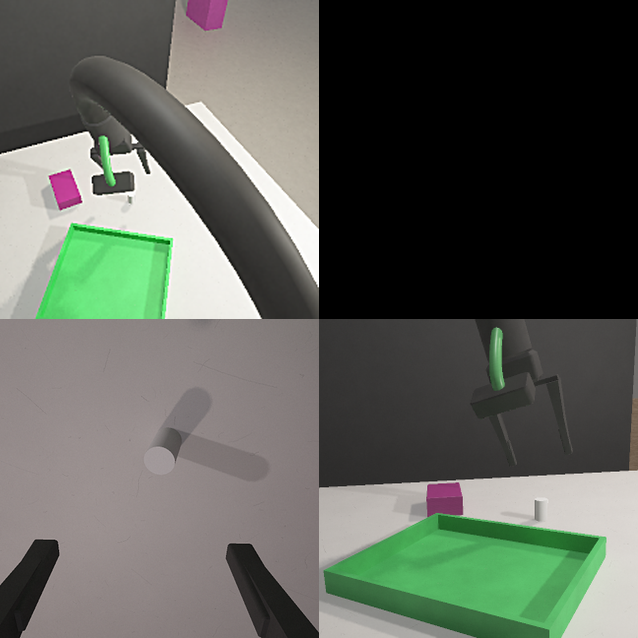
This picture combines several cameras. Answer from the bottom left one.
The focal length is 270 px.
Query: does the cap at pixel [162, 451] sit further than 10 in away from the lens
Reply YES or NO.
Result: NO
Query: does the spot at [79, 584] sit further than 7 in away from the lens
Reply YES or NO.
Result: YES
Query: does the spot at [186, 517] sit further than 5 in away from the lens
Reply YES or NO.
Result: YES
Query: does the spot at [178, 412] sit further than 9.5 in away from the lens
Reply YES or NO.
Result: NO
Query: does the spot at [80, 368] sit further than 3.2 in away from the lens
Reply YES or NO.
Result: YES
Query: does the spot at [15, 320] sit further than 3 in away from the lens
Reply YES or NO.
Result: YES
